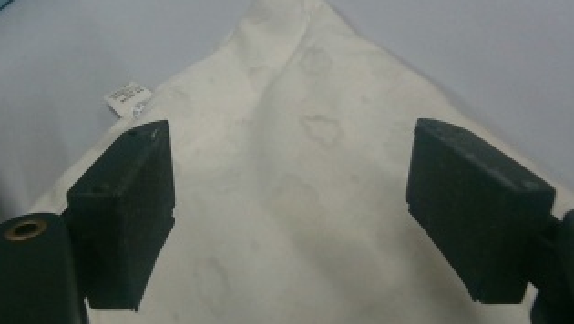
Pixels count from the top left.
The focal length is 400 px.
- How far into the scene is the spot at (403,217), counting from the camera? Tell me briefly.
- Roughly 4.9in.
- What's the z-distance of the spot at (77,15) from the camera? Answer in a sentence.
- I'd say 10.4in.
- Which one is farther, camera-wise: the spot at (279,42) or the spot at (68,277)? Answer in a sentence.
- The spot at (279,42), it's more distant.
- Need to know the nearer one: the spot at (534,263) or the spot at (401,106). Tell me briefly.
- the spot at (534,263)
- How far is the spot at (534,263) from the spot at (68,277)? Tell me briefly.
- Straight line: 3.1in.
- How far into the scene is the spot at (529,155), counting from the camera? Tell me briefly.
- 5.8in from the camera.
